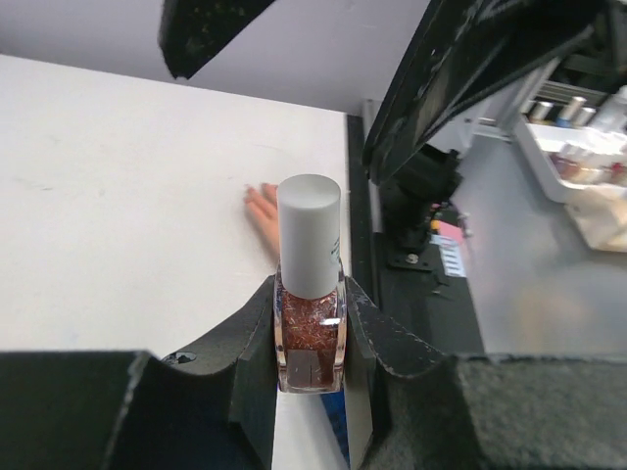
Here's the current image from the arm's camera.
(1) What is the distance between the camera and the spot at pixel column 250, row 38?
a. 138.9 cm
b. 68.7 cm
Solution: b
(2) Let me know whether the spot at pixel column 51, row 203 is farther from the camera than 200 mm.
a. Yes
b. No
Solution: a
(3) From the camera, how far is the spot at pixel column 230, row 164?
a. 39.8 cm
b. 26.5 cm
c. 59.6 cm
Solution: c
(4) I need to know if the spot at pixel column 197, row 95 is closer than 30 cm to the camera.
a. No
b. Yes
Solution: a
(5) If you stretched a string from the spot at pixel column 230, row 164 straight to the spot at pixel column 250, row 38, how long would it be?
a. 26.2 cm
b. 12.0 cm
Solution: a
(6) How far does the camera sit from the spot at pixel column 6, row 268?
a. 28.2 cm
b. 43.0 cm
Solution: b
